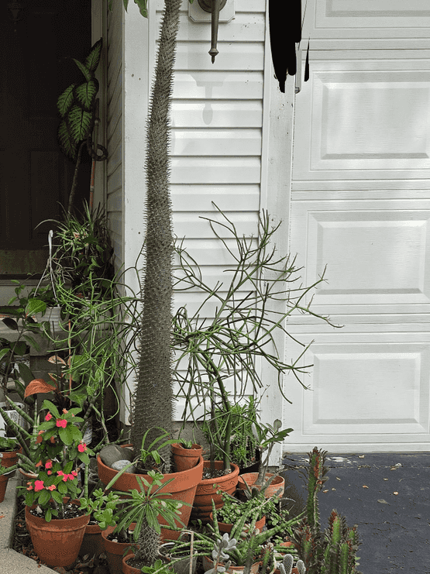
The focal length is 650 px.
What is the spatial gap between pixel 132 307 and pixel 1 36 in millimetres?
2350

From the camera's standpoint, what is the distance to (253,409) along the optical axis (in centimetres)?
235

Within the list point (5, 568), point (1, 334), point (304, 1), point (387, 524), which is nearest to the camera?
point (5, 568)

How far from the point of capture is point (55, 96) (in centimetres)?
411

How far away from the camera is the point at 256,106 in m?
2.69

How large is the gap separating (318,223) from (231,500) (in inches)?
52.6

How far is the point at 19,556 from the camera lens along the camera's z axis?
77.5 inches

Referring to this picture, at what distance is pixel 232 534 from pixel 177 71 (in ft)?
5.89

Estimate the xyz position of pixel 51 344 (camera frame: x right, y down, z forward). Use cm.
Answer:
(-81, 28, 326)

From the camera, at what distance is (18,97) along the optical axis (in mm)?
4097

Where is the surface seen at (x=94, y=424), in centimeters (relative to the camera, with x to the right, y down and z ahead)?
(-57, 64, 308)

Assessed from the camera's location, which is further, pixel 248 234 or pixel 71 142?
pixel 71 142

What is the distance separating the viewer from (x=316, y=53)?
2.84 meters

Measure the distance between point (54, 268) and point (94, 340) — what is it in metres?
1.52

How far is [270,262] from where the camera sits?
280 cm

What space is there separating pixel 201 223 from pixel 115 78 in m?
1.01

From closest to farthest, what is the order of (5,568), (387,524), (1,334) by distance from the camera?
1. (5,568)
2. (387,524)
3. (1,334)

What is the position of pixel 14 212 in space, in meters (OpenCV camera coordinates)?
(-1.29, -0.48, 4.21)

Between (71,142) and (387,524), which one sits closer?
(387,524)

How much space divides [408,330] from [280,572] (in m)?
1.50

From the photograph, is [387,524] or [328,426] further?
[328,426]

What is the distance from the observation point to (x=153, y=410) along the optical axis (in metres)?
2.01

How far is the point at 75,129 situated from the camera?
3750mm
